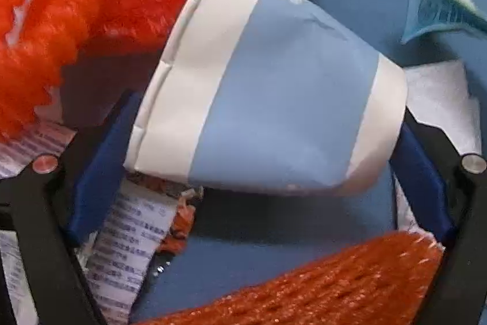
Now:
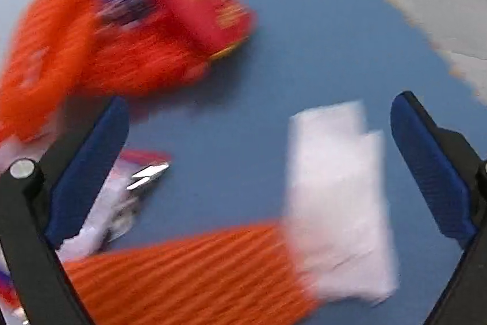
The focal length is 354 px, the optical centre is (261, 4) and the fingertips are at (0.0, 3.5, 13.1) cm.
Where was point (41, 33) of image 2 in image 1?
out of view
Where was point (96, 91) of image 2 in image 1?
[117, 45]
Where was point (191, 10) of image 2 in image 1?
out of view
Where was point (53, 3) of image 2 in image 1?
out of view
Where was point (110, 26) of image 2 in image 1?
out of view
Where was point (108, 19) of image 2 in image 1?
out of view
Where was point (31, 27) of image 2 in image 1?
out of view
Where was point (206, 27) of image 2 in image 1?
out of view
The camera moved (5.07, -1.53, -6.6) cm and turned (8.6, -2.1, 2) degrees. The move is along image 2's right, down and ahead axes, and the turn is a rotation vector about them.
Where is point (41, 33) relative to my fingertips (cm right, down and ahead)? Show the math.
In image 1: out of view, so can't triangulate
Estimated depth ≈ 16.7 cm
Right of the camera ≈ -12.1 cm
Down from the camera ≈ 1.6 cm
Offset = (right, down, depth) - fingertips = (-12.1, 1.6, 16.7) - (0.0, 3.5, 13.1) = (-12.1, -1.9, 3.6) cm
Is that point where the fingertips would close? no
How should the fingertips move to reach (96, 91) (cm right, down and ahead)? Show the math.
In image 1: (117, 45)
Lens distortion: too large to triangulate
Estimated depth ≈ 20.3 cm
Right of the camera ≈ -10.5 cm
Down from the camera ≈ 5.6 cm
Offset = (right, down, depth) - fingertips = (-10.5, 5.6, 20.3) - (0.0, 3.5, 13.1) = (-10.5, 2.1, 7.2) cm
Is that point where the fingertips would close? no
